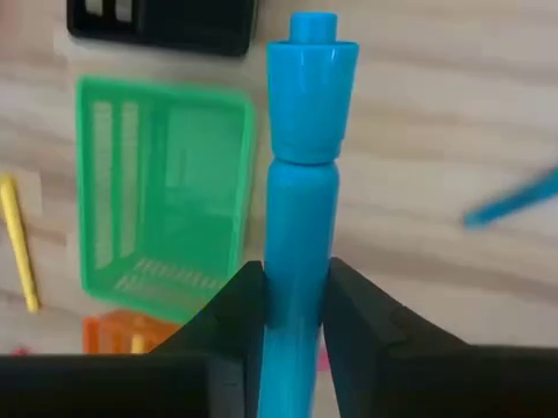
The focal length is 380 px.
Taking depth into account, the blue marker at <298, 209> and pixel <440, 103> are 19 centimeters apart.
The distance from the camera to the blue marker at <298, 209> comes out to 8 centimeters.
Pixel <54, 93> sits 29 centimeters from the camera.
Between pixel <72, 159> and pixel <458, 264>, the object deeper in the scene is pixel <72, 159>.
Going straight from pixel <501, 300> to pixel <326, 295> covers 21 centimeters.
